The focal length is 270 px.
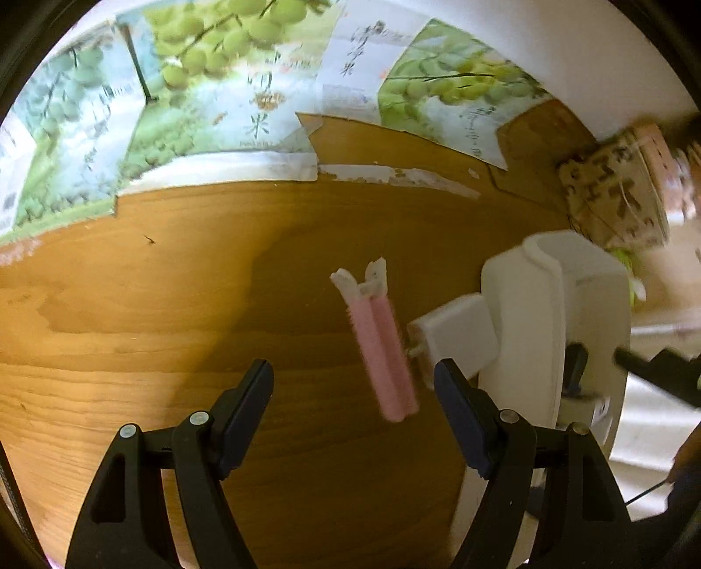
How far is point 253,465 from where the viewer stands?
0.478 ft

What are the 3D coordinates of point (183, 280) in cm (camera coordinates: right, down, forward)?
(-10.4, -0.7, 14.4)

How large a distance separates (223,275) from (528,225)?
0.998 ft

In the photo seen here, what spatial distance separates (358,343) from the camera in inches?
6.95

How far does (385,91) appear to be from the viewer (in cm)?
19.4

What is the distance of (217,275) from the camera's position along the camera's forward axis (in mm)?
152

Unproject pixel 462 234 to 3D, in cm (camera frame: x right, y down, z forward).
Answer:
(9.6, -5.0, 21.5)

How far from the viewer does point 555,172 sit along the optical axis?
0.975 feet

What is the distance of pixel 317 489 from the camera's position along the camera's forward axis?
0.515 feet

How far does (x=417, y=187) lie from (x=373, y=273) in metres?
0.093

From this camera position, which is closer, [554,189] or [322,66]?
[322,66]

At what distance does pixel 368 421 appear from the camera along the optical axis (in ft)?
0.570

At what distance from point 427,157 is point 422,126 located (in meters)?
0.037

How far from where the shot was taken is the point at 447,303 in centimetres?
20.2

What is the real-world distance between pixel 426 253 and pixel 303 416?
14.7cm

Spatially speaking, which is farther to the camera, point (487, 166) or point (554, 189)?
point (554, 189)

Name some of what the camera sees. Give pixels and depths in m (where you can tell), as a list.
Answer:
- white plastic organizer (547,328): 0.138 m
- printed cardboard box (613,193)
- white plug adapter (455,342): 0.166 m
- pink hair-roller clip (385,350): 0.158 m

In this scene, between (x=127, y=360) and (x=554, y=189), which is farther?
(x=554, y=189)
